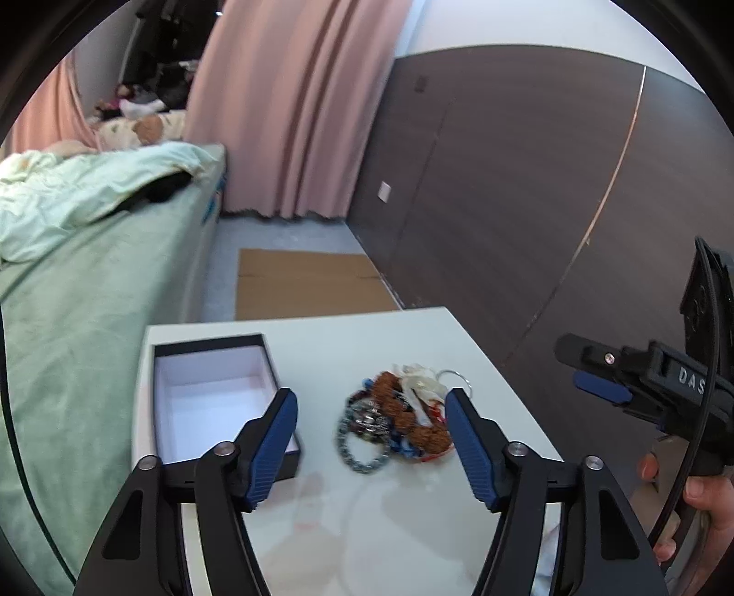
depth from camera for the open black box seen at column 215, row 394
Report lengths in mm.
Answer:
Estimated at 233 millimeters.
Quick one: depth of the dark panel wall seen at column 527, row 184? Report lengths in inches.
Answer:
I'd estimate 24.7 inches.
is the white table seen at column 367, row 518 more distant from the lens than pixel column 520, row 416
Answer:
No
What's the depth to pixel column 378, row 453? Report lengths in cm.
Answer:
Maybe 24.2 centimeters.
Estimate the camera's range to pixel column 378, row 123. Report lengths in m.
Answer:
Its depth is about 1.367 meters.
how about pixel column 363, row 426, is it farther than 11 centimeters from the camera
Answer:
Yes
